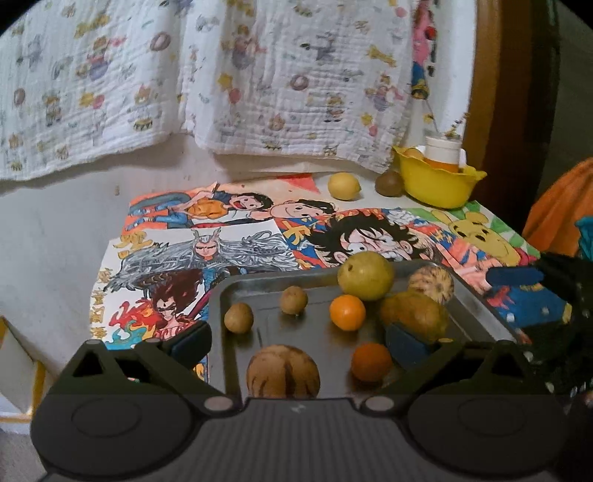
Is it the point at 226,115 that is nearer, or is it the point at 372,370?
the point at 372,370

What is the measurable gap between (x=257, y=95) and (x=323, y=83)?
0.135m

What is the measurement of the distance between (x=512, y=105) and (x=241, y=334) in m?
0.805

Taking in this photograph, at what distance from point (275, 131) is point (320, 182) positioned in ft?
0.539

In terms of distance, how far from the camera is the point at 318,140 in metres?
0.515

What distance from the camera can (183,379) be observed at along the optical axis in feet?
0.225

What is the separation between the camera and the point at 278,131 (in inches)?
18.85

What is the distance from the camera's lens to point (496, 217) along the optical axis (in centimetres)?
52.3

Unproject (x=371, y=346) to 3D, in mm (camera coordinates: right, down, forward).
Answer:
(59, 72, 207)

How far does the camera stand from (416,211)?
523mm

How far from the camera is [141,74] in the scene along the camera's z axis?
0.324 m

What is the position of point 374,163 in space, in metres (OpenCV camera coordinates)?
(0.170, -0.211, 0.582)

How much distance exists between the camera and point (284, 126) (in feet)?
1.560

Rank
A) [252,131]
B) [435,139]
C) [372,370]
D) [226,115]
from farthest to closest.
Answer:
[435,139] → [252,131] → [226,115] → [372,370]

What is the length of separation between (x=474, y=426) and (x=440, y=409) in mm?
10

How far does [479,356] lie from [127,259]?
35.4cm

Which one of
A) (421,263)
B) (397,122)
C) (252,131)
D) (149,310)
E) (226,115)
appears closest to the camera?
(149,310)

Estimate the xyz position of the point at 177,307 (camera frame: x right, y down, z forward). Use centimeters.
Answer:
(-12.3, 5.1, 25.6)

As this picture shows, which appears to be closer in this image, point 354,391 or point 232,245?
point 354,391

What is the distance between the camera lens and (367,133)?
53.3cm

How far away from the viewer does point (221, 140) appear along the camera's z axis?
41.3 cm

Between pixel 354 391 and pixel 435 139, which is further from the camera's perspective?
pixel 435 139

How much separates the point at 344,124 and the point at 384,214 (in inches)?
8.07
